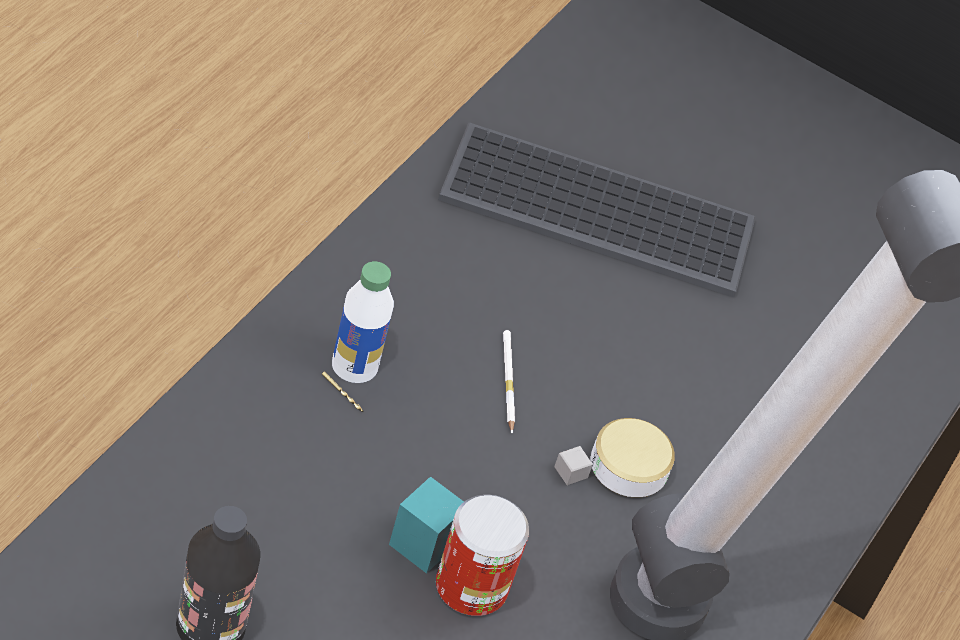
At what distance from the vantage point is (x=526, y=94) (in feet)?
9.096

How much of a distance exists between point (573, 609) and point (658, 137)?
2.343ft

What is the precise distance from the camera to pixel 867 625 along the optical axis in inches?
137.15

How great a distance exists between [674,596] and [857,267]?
0.621 m

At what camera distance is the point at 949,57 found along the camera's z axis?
9.176 ft

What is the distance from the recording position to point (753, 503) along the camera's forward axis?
2153 millimetres

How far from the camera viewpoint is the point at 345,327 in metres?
2.373

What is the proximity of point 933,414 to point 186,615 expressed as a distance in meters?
0.902

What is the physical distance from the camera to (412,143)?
398.5 cm

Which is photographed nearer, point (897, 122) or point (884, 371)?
point (884, 371)

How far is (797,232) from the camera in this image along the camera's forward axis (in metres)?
2.704

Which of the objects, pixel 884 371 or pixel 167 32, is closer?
pixel 884 371

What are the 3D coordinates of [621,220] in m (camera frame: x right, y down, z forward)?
(0.164, -0.115, 2.637)

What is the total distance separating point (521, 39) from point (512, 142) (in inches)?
61.62

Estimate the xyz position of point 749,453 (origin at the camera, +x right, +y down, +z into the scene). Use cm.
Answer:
(25.0, 12.4, 210.9)

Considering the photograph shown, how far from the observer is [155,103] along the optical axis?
392.9 centimetres
